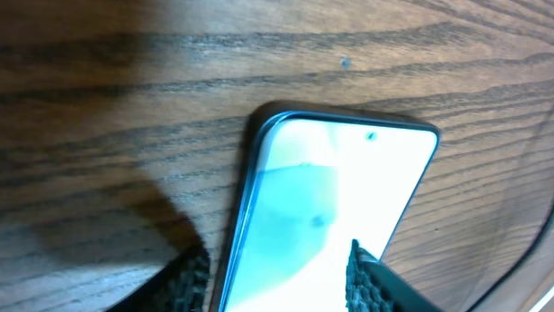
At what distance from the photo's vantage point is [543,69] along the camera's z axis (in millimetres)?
138

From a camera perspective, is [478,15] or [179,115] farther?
[478,15]

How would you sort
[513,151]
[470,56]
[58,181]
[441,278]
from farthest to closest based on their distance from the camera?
[441,278]
[513,151]
[470,56]
[58,181]

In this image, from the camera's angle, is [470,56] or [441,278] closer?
[470,56]

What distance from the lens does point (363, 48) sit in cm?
8.7

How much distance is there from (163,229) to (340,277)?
0.258 feet

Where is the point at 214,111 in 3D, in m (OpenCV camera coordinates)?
(-0.016, -0.012, 0.076)

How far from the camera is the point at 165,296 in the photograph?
6.4 cm

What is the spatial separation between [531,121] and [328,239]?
13.9 cm

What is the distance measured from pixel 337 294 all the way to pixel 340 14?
0.116m

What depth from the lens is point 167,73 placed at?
6.7cm

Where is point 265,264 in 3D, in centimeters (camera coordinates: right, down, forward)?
(-0.4, 3.8, 10.2)

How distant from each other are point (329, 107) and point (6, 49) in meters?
0.076

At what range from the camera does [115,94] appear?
6.4 centimetres

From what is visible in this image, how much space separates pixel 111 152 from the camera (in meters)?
0.070

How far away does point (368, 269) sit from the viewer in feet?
0.254

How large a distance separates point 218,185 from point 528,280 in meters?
0.441

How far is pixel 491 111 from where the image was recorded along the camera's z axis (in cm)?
13.5

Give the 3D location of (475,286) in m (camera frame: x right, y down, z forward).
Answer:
(0.180, 0.118, 0.262)

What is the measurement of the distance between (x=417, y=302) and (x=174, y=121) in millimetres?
68

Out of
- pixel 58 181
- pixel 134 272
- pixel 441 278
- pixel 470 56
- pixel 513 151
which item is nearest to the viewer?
pixel 58 181

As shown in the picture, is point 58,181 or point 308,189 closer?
point 58,181

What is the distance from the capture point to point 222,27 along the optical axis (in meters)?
0.067
